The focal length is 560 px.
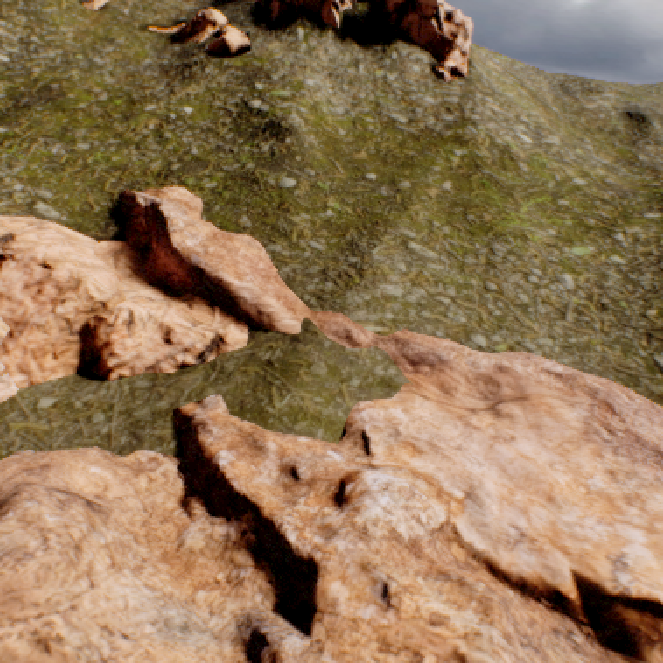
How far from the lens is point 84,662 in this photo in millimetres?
13275

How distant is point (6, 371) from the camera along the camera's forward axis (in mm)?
26578

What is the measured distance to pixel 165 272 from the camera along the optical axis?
31682 mm

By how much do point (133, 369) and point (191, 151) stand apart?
23304mm

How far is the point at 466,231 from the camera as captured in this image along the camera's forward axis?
37745 millimetres

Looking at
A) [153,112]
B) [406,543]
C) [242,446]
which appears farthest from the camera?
[153,112]

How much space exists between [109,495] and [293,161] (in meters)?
30.1

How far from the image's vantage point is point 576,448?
77.5ft

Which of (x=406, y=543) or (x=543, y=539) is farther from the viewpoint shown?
(x=543, y=539)

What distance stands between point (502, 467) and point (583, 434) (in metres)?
4.68

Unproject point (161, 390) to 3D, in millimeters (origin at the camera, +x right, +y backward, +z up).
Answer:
(-8033, -26661, -2769)

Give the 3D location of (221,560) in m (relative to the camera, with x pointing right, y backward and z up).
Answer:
(-3.49, -17.96, -7.22)

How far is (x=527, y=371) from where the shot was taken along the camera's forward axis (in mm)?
27612

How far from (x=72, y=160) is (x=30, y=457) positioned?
92.8 feet

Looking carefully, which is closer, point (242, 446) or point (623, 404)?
point (242, 446)

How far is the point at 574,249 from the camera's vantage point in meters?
37.4

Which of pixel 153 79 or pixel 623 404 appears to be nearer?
pixel 623 404

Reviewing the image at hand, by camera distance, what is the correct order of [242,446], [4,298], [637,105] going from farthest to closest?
[637,105], [4,298], [242,446]

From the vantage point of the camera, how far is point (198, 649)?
14.6 m

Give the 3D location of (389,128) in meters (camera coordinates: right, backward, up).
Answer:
(5.07, -48.52, 17.86)

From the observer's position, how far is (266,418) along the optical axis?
24490 millimetres

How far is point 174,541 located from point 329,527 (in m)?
5.25

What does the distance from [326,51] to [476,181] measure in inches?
958
